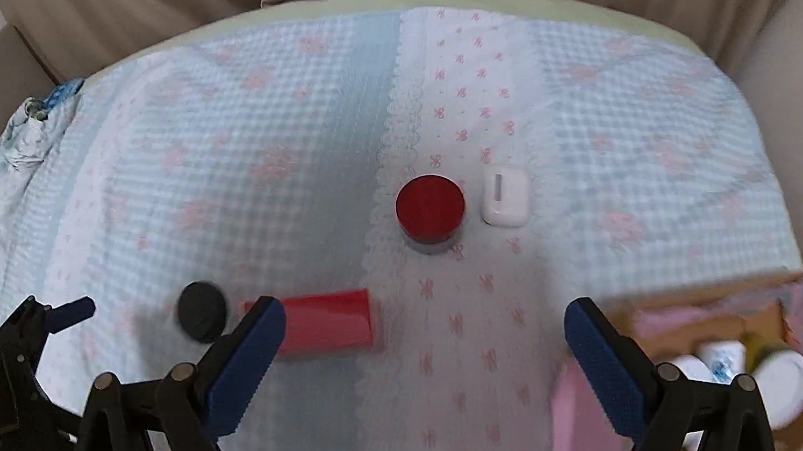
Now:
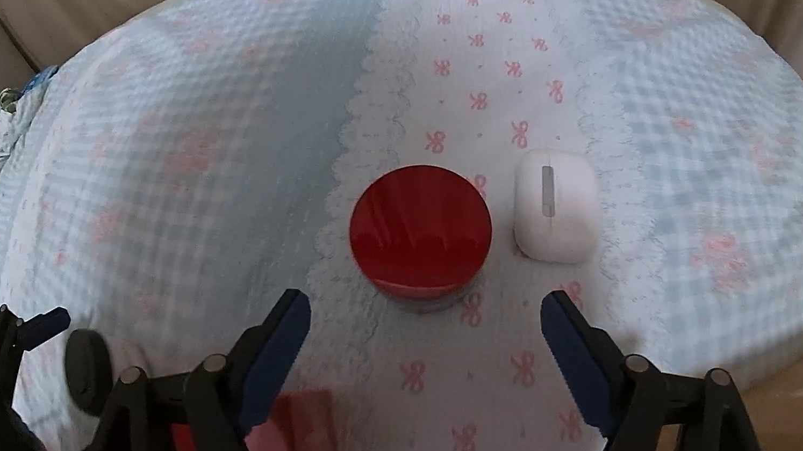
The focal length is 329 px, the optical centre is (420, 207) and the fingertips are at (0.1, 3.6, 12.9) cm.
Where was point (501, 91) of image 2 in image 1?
[475, 128]
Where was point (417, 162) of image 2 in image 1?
[426, 173]
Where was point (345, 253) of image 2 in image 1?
[387, 224]
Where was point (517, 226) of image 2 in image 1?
[482, 207]
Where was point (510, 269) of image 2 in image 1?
[478, 230]
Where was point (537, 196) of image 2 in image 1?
[492, 190]
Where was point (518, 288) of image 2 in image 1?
[484, 240]
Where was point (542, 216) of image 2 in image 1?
[494, 201]
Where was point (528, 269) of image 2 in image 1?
[489, 230]
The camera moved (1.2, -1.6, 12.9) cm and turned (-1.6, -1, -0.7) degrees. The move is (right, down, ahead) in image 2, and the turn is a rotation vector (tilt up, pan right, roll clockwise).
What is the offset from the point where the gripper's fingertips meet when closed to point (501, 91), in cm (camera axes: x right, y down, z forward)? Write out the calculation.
Same point in image 1: (475, 128)
Lens distortion: too large to triangulate
Estimated depth ≈ 18.8 cm
Right of the camera ≈ 4.9 cm
Down from the camera ≈ -7.1 cm
Offset = (right, down, depth) − fingertips = (4.9, -7.1, 18.8) − (0.1, 3.6, 12.9) = (4.8, -10.7, 5.9) cm
Between the fingers? no
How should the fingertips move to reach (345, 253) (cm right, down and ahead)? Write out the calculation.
Same point in image 1: (387, 224)
Lens distortion: small
Corrected for the turn = (387, 224) rotated by (1.6, 1, 0.7) degrees = (393, 214)
Disparity in x = 393 − 345 = 48 px
Pixels from centre = 393 − 420 = -27 px
Depth = (focal length × move right − pixels from centre × move ahead) / disparity = (329 × 1.2 − (-27) × 12.9) / 48 = (394.8 − (-348.3)) / 48 = 743.1 / 48 = 15.5 cm
Right of the camera ≈ -3.7 cm
Down from the camera ≈ 2.2 cm
Offset = (right, down, depth) − fingertips = (-3.7, 2.2, 15.5) − (0.1, 3.6, 12.9) = (-3.8, -1.4, 2.6) cm
Between the fingers? no
